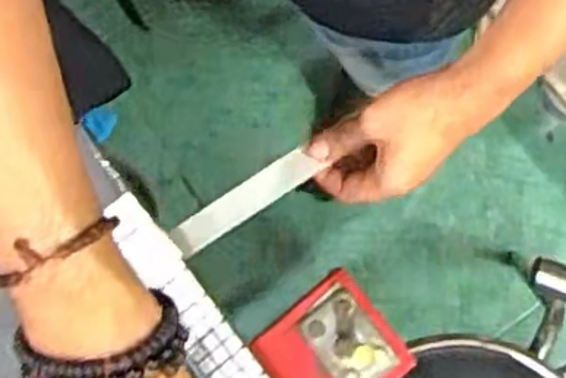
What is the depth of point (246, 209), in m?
0.551
